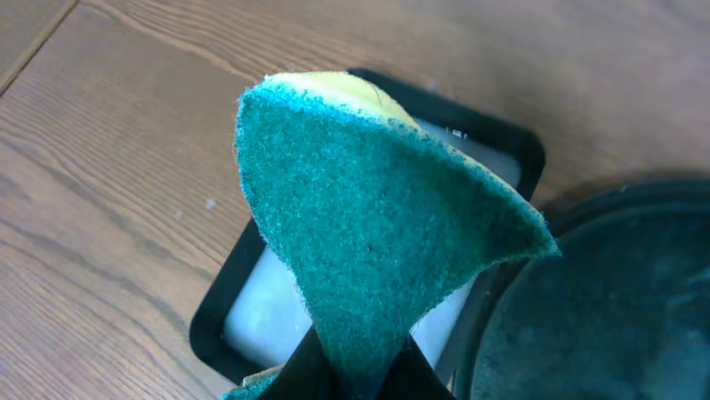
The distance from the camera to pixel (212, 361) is 27.7 centimetres.
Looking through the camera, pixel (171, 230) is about 34.5 centimetres away.
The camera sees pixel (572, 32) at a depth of 33.6 centimetres.
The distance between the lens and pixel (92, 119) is 39.6 centimetres.
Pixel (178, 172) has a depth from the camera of 36.1 centimetres.
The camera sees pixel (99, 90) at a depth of 40.6 centimetres.
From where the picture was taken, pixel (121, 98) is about 39.8 centimetres away.
